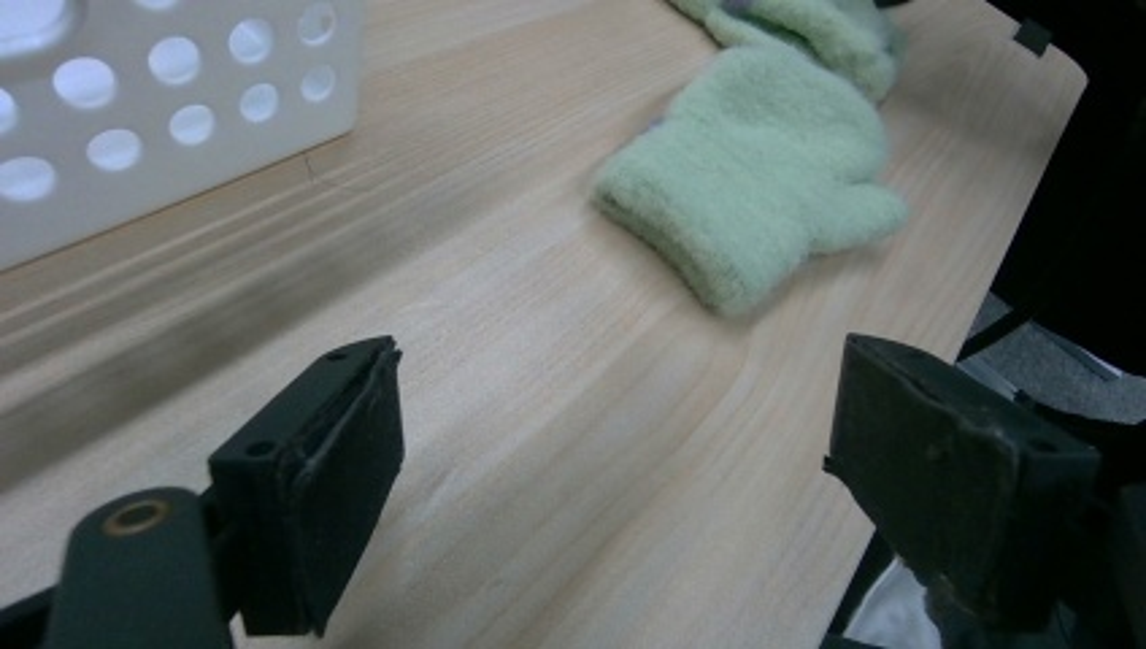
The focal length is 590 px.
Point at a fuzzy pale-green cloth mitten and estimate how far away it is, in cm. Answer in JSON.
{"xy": [741, 185], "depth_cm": 17.8}
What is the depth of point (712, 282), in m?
0.161
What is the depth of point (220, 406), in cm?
11.4
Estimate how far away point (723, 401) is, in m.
0.152
